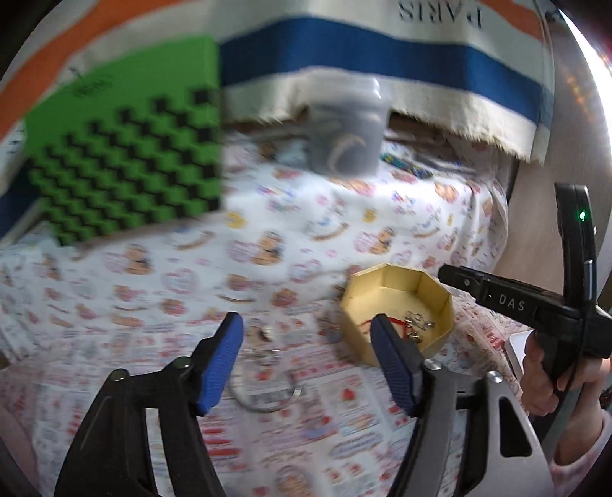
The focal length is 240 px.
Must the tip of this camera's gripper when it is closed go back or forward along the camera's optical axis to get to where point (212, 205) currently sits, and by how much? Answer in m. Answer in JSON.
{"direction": "forward", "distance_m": 0.029}

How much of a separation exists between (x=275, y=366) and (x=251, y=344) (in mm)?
36

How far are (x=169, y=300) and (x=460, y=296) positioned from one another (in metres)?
0.396

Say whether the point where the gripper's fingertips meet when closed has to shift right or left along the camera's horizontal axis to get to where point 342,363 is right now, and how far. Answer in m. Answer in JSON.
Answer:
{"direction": "right", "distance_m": 0.038}

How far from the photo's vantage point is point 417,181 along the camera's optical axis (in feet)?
0.776

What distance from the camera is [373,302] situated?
0.905 ft

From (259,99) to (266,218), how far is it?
120mm

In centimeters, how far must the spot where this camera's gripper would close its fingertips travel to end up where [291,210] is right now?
10.5

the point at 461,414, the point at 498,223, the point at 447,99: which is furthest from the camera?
the point at 498,223

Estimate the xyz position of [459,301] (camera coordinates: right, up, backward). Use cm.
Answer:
(22.8, -6.9, -28.7)

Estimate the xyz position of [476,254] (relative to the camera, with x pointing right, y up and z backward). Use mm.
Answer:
(317, 1, -348)

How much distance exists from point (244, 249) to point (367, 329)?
0.509 ft

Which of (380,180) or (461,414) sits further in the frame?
(380,180)

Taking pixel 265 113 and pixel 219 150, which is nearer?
pixel 219 150

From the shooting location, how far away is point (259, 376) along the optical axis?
19.9 centimetres

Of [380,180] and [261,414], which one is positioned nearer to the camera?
[261,414]

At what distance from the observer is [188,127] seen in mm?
120

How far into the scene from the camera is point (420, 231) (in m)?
0.262

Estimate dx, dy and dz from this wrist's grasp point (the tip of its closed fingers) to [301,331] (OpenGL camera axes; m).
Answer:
(-0.002, -0.048, -0.115)

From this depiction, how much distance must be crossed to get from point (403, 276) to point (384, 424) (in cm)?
17.8

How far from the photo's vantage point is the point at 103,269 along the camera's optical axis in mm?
173

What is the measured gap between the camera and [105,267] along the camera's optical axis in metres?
0.173

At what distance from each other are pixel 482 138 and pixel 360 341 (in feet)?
0.872

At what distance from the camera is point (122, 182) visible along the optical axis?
123 millimetres

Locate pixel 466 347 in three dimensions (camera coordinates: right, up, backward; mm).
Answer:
(190, -109, -212)

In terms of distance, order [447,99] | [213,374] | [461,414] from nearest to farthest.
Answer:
[213,374] < [461,414] < [447,99]

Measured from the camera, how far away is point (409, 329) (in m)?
0.236
